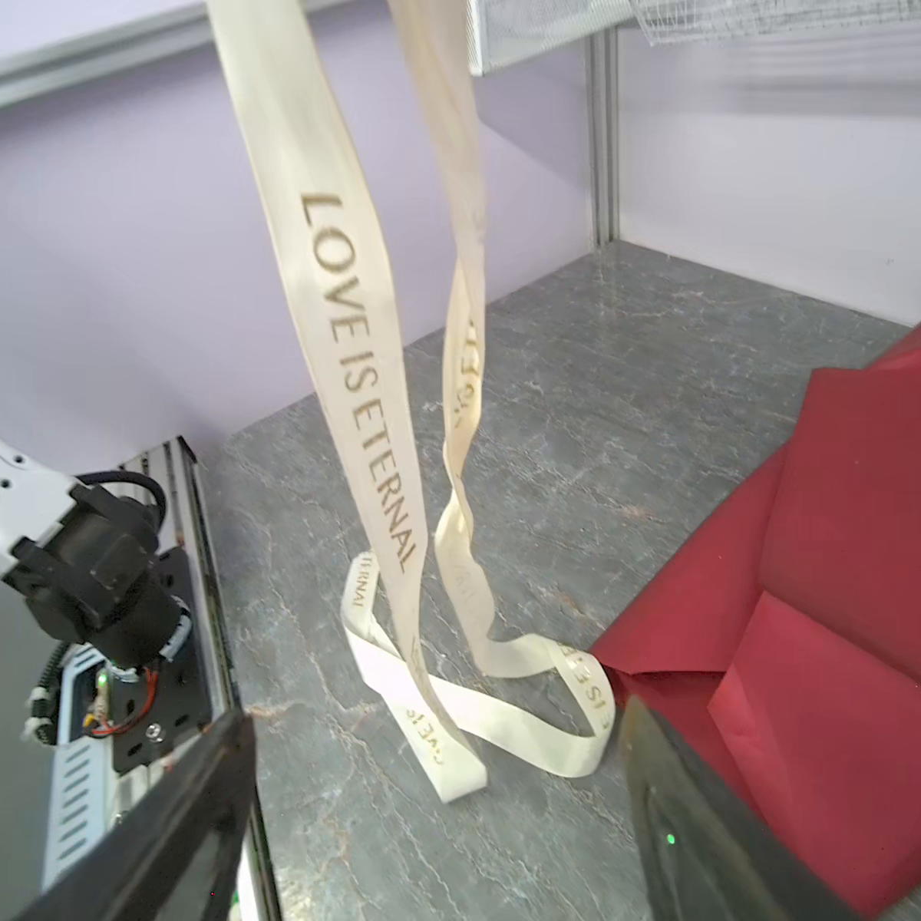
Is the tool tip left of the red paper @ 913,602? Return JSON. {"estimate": true}
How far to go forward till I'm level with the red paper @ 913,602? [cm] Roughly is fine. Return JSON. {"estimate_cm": 16}
